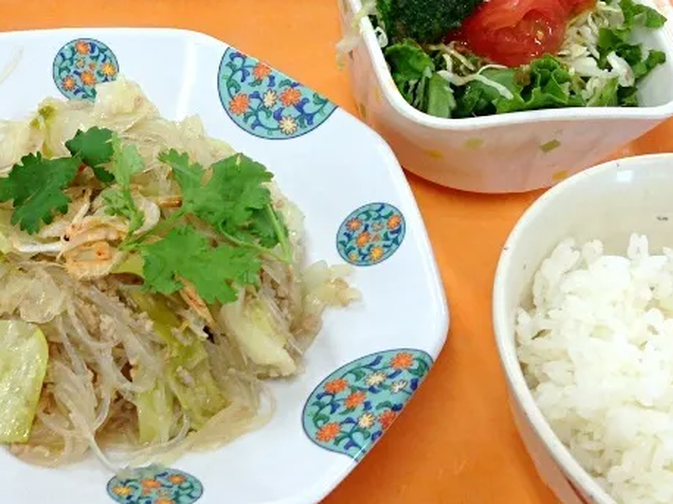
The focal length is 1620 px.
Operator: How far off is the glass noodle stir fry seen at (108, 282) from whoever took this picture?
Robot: 47 cm
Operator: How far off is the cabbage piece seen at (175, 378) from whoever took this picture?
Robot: 46 cm
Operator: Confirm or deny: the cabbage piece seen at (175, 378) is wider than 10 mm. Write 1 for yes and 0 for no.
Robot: 1
